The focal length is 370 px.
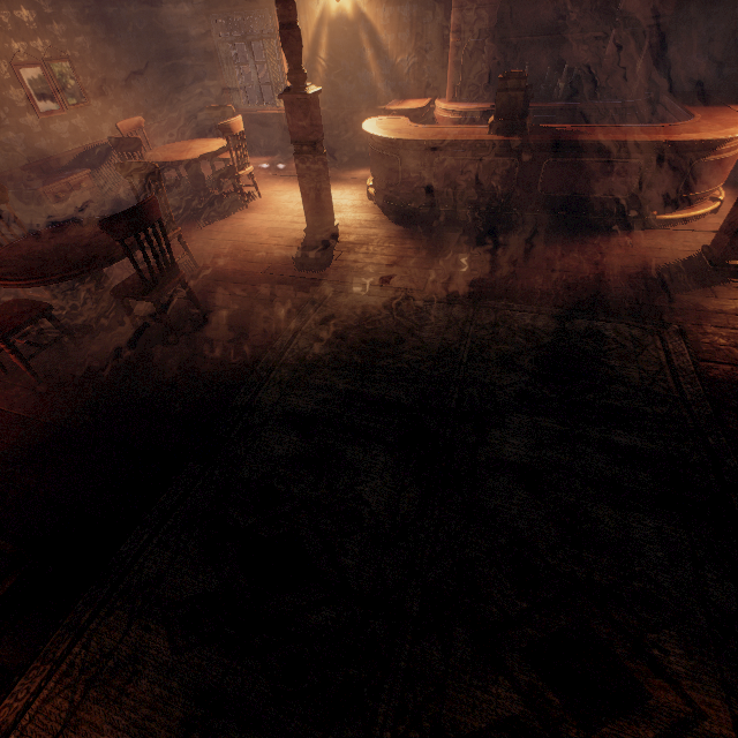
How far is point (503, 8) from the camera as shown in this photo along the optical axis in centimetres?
573

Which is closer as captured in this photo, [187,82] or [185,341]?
[185,341]

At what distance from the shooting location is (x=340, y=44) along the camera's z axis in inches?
265

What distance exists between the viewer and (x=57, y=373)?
341 centimetres

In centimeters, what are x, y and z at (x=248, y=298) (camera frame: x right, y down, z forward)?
(-134, -79, 412)

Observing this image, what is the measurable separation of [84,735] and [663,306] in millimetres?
4954

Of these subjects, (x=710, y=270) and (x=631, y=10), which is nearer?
(x=710, y=270)

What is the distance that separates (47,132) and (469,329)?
749 cm

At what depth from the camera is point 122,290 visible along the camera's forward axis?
3.39m

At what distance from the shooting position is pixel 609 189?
179 inches

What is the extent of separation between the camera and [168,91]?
310 inches

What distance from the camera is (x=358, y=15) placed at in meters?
6.37

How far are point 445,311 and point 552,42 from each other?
5.51 m

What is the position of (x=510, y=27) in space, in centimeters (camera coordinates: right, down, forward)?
(224, -541, 584)

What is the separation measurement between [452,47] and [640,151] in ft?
12.0

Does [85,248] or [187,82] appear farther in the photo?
[187,82]

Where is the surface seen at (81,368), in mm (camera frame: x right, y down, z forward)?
(-2679, -5, 3436)

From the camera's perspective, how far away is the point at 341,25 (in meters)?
6.54

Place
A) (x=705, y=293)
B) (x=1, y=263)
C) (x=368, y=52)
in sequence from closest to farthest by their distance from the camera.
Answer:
1. (x=1, y=263)
2. (x=705, y=293)
3. (x=368, y=52)

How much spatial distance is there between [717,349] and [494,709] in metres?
3.20

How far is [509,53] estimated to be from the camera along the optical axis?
6051mm

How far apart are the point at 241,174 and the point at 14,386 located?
4271mm

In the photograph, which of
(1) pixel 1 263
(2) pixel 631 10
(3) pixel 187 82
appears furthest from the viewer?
(3) pixel 187 82
